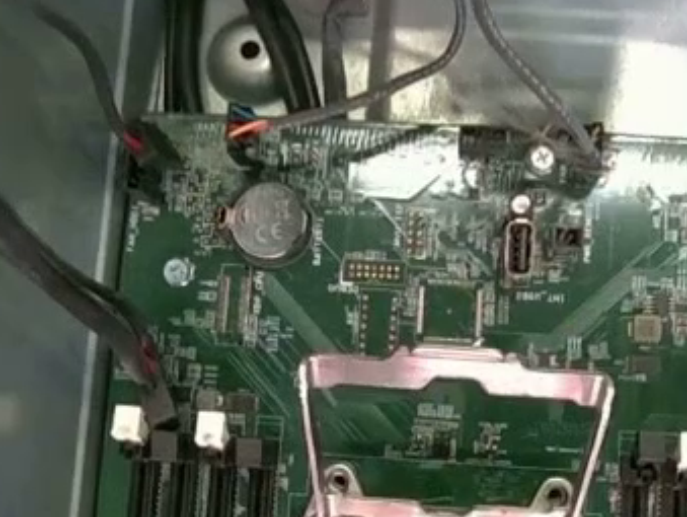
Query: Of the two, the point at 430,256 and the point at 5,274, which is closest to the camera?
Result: The point at 5,274 sits closer.
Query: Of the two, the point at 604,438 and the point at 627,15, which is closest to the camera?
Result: The point at 604,438 sits closer.
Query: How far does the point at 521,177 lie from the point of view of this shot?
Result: That's 8.4 inches.
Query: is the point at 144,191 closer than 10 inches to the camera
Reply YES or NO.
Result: YES
